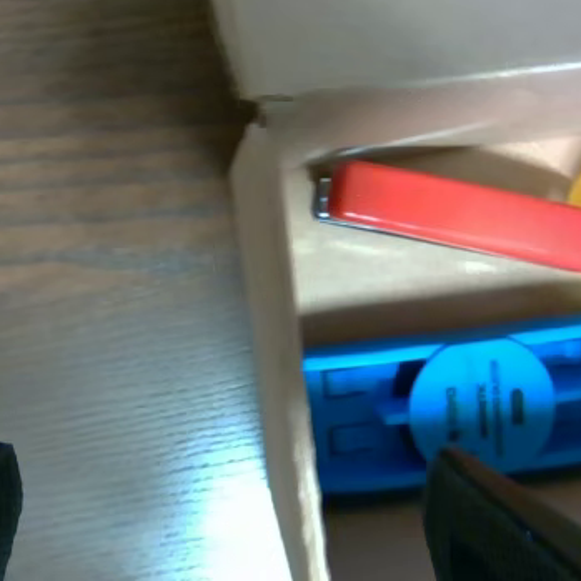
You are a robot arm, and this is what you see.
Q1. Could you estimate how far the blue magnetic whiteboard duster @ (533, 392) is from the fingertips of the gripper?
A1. 5.9 inches in a straight line.

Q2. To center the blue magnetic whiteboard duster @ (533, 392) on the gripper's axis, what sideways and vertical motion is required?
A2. The gripper should go 4.5 inches right and 1.9 inches down.

